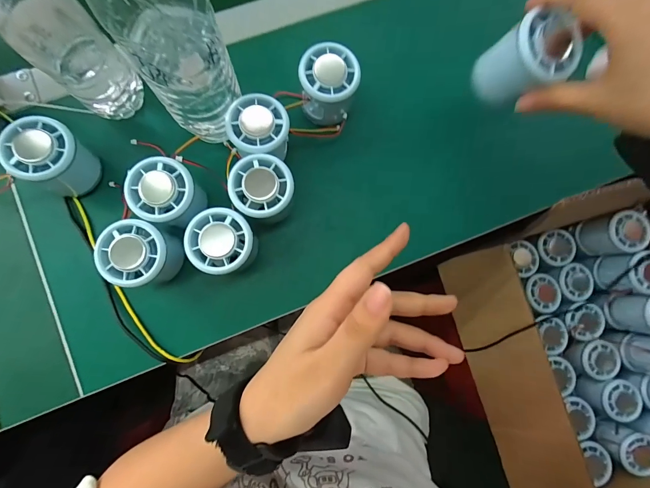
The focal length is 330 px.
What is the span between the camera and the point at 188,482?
0.26 metres

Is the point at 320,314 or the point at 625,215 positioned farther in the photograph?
the point at 625,215

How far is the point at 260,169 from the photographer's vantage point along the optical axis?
0.29 meters

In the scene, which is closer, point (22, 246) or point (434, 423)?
point (22, 246)

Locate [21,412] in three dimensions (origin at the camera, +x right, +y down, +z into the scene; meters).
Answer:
(-0.327, 0.181, 0.354)

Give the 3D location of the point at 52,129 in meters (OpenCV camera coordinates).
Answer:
(-0.239, -0.100, 0.288)

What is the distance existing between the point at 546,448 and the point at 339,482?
1.169 ft

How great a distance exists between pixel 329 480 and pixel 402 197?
1.059 feet

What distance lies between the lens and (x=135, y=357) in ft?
1.18

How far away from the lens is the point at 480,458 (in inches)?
18.87

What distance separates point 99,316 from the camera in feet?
1.12

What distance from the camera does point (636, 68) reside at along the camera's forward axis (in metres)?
0.20

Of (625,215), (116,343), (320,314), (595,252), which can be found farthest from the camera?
(595,252)

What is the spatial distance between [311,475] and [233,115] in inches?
12.31

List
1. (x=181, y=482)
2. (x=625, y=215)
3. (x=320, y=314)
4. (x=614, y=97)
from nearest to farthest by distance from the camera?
(x=320, y=314), (x=614, y=97), (x=181, y=482), (x=625, y=215)

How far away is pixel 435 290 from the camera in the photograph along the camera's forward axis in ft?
1.71

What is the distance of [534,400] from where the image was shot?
45.2 centimetres

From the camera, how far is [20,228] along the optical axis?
1.062ft

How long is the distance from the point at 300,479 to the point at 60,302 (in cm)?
28.1

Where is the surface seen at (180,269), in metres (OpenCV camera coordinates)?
(-0.143, 0.025, 0.327)

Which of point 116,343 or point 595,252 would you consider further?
point 595,252

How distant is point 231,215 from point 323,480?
22.6 centimetres

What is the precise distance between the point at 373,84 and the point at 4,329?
19.05 inches
